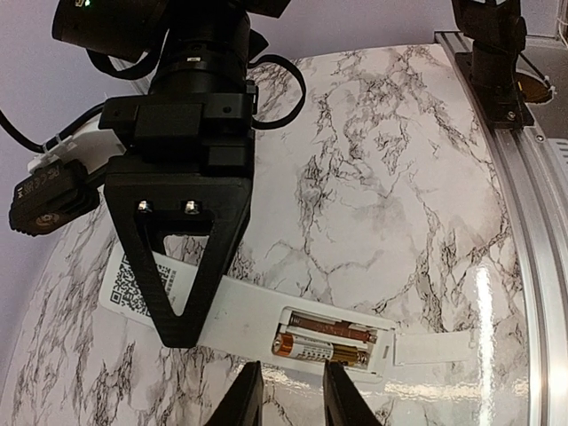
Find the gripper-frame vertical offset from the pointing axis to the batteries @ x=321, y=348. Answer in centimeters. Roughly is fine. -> 2 down
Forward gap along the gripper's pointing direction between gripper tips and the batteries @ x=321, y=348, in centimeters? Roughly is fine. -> 3
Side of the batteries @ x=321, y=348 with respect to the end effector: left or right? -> right
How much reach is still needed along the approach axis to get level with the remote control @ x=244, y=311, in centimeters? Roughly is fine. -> 4
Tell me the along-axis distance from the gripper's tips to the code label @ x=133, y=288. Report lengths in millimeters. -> 37
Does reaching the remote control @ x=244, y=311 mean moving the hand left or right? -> left
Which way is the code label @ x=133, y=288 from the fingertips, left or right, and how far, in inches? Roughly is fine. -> 3 to the left
